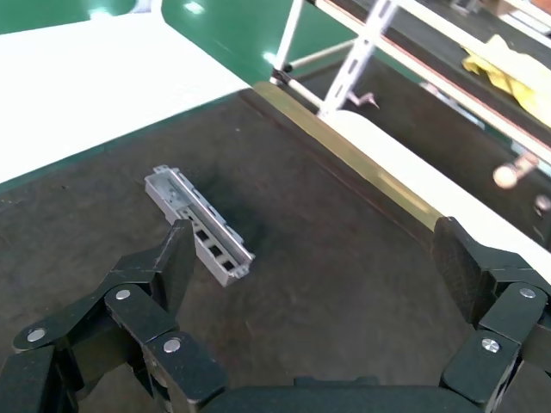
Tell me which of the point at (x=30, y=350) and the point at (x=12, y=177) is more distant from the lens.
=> The farther one is the point at (x=12, y=177).
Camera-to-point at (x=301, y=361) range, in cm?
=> 31.8cm, roughly.
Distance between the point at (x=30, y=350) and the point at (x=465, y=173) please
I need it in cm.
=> The distance is about 153.7cm.
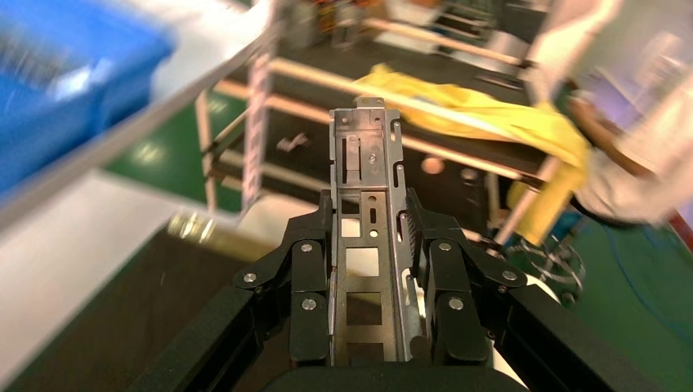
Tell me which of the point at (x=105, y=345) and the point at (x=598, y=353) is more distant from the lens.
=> The farther one is the point at (x=105, y=345).
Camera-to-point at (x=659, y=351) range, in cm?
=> 152.6cm, roughly.
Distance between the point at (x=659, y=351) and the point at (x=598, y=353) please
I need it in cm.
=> The distance is about 203.4cm.
